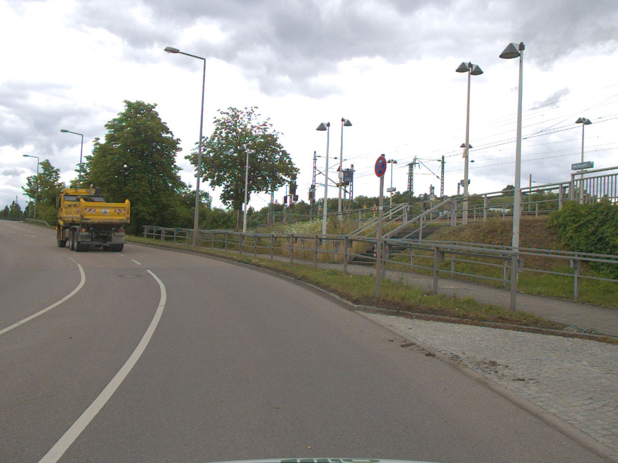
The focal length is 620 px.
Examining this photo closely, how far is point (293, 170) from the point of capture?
42.2 meters

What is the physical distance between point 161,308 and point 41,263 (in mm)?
14410

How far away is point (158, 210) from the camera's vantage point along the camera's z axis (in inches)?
2121

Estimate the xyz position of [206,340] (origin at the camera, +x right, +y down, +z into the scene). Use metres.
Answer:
(-1.45, 1.48, 8.85)

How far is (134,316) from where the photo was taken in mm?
11016

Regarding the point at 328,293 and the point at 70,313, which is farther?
the point at 328,293

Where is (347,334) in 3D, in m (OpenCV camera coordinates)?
(0.60, 1.51, 9.64)

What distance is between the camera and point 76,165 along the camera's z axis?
67386 millimetres

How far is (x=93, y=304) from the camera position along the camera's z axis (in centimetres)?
1287

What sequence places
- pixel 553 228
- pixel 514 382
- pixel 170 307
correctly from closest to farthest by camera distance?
pixel 514 382 → pixel 170 307 → pixel 553 228

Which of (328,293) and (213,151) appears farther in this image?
(213,151)

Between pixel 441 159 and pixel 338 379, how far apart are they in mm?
65517

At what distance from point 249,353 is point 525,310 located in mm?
5329

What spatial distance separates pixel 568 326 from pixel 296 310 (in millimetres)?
4881

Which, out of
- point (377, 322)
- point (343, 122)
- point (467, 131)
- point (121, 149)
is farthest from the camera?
point (121, 149)

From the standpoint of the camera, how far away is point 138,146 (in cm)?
5221

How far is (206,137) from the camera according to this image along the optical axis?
136ft

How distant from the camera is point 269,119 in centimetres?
4399

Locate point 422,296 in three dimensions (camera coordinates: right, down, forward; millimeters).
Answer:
(2222, 1225, 12276)

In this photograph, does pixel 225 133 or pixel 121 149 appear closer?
pixel 225 133

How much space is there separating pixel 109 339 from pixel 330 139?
68.2ft

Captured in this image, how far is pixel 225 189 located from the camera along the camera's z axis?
43.3 m

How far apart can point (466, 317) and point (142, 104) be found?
48656mm
